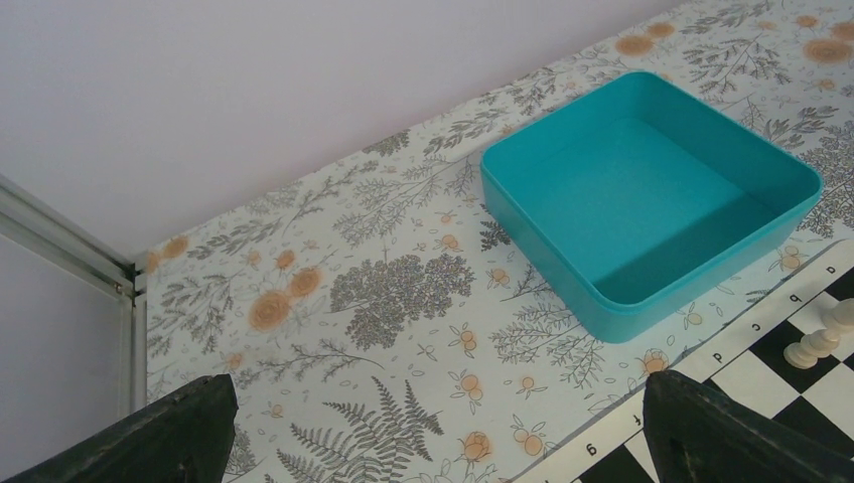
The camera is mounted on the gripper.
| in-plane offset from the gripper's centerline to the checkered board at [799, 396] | Right by 9.2 in, down by 5.4 in |
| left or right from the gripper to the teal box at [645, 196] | Right |
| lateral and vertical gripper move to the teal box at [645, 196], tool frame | Right by 7.3 in, down by 2.2 in |
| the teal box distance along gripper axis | 11.6 in |
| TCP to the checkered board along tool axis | 5.5 in |
